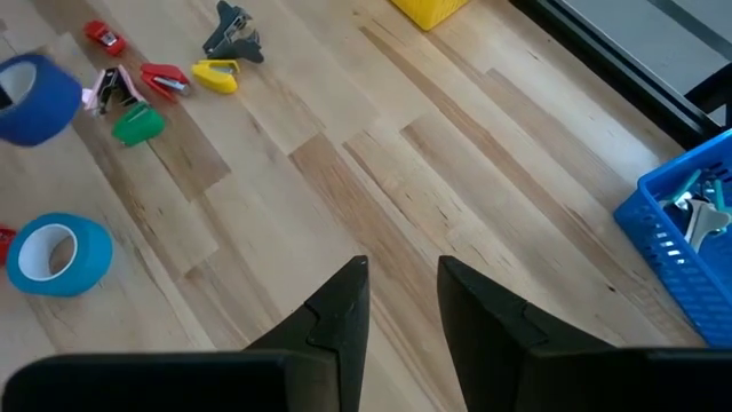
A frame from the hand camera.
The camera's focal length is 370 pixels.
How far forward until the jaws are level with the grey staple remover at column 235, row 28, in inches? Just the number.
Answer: 11.3
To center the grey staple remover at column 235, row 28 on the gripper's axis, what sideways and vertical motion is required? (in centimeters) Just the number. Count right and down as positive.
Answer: -14.2, -9.2
